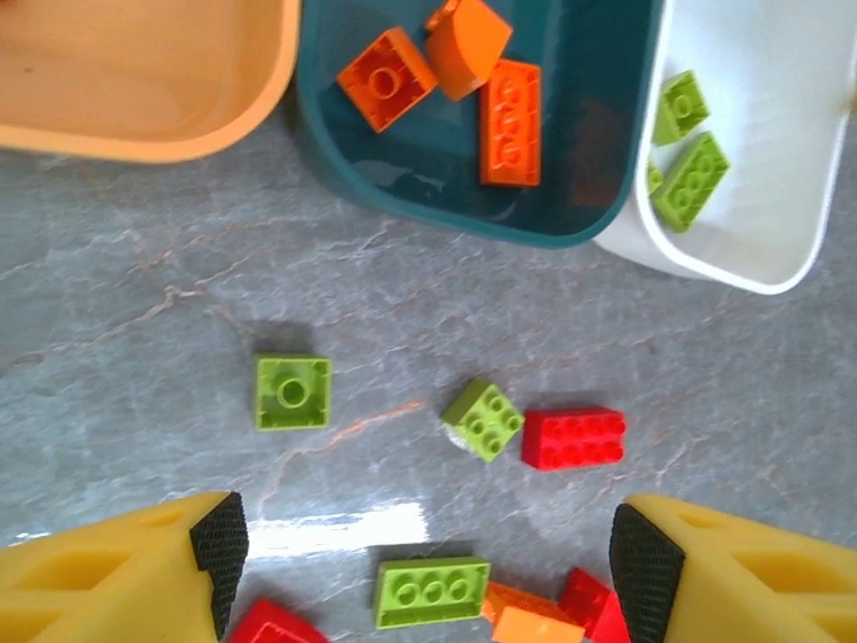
The camera sees the green lego at (433,590) at a depth of 28.9 cm.
The horizontal offset in the image from the tool tip to the dark teal tub at (415,170) is 0.8 cm to the left.
I need to move sideways to line up with the orange lego at (388,79), and the move is 1.9 cm to the left.
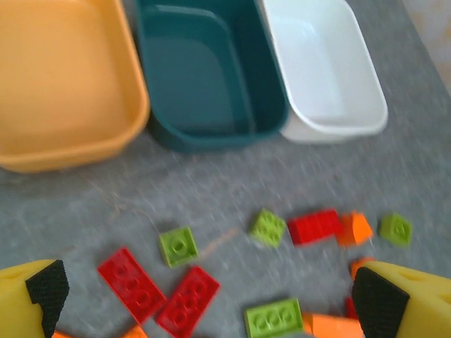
The camera sees the green lego at (396,228) at a depth of 39.9 cm.
The horizontal offset in the image from the tool tip to the green square at (275,320) is 7.1 cm to the right.
I need to move sideways to line up with the green lego at (396,228), and the move is 25.3 cm to the right.
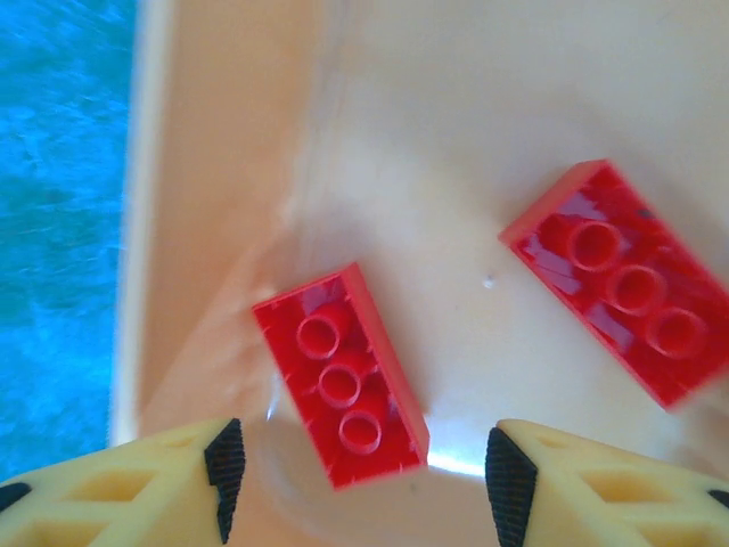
The camera sees the red lego at (590,238) at a depth of 11.5 cm.
The horizontal offset in the image from the tool tip to the red lego at (590,238) is 5.8 cm to the right.
